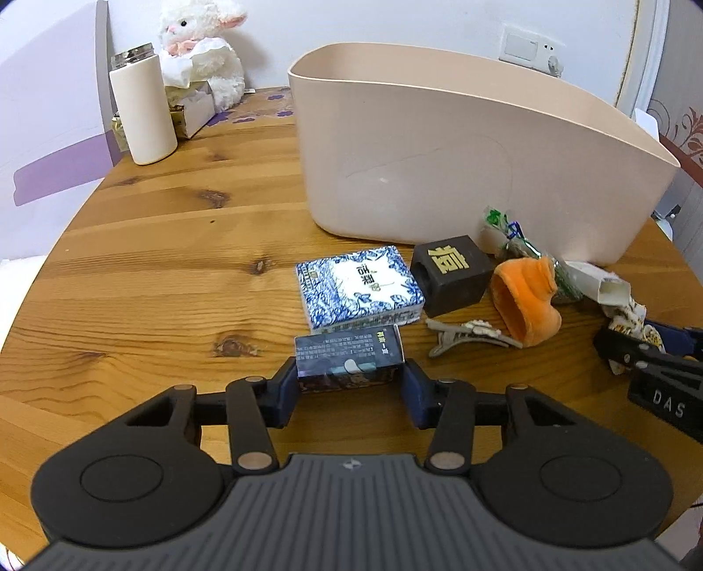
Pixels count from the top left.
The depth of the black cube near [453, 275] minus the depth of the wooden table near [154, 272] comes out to -4 centimeters.
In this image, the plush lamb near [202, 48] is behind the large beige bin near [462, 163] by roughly 20 centimeters.
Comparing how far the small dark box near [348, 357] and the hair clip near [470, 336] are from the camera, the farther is the hair clip.
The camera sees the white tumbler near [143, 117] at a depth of 29 centimeters.
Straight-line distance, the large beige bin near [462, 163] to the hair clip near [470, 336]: 10 centimeters.
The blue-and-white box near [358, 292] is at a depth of 18 centimeters.
